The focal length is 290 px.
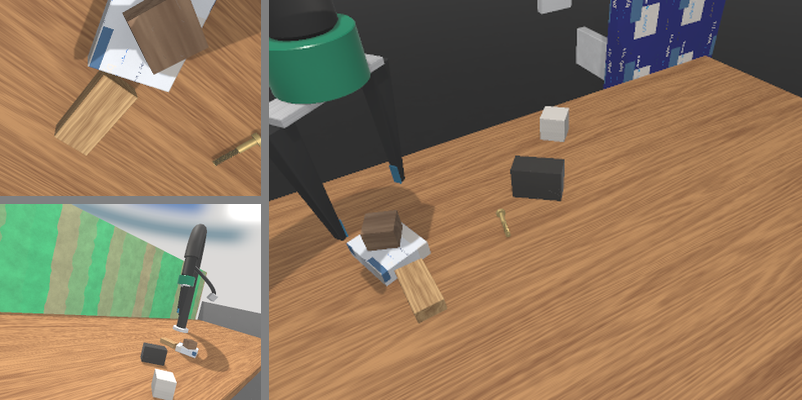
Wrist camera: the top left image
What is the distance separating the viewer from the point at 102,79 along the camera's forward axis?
0.203m

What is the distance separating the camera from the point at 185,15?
162mm

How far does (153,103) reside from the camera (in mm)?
238

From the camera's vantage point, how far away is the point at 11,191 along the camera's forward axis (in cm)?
26.0

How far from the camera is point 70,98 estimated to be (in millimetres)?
226

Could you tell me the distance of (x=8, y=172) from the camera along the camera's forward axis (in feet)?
0.819

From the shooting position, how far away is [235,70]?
235 millimetres
